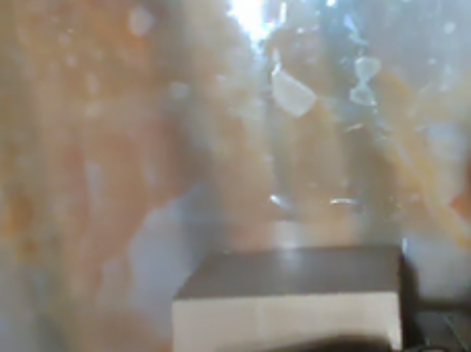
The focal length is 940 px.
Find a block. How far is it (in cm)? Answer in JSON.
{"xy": [264, 303], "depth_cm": 18.9}
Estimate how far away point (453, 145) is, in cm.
23.8
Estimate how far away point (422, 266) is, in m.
0.241
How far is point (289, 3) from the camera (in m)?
0.240
